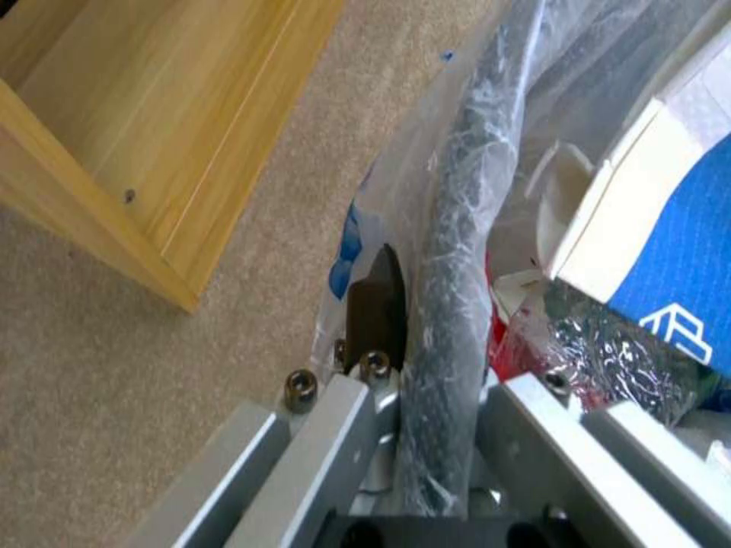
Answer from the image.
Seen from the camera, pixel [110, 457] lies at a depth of 411 millimeters.
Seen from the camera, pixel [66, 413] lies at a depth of 428 millimeters.
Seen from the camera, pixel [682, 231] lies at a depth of 131 millimeters.
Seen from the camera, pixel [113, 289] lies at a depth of 478 millimeters.
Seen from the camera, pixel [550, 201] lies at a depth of 142 millimeters.
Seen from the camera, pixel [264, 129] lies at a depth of 506 millimeters.
